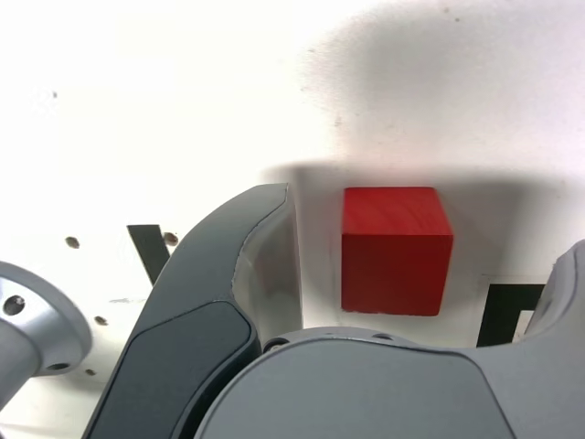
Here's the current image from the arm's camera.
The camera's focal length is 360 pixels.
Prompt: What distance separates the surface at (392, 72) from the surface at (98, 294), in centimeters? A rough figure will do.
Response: 22

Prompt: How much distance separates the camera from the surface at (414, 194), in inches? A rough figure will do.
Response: 6

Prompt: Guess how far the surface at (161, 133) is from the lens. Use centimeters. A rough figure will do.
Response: 16

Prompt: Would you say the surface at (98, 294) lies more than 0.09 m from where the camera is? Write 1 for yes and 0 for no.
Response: 1

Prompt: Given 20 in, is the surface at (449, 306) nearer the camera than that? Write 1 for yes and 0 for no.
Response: 1

